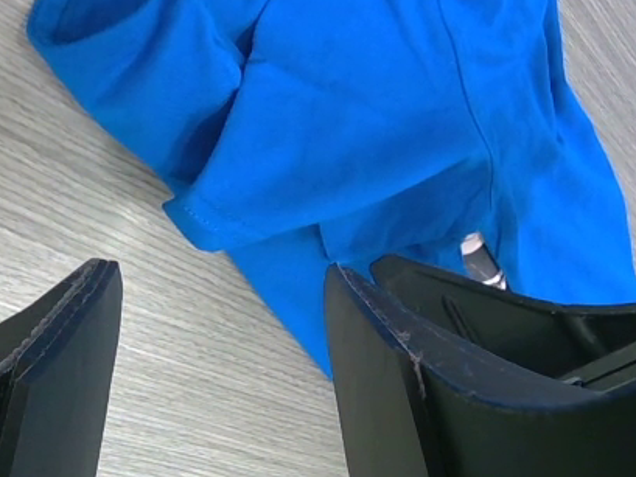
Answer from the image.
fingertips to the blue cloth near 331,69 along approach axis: 0.129 m
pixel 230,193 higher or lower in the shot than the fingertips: Higher
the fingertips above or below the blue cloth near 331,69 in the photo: Below
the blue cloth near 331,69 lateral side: Right
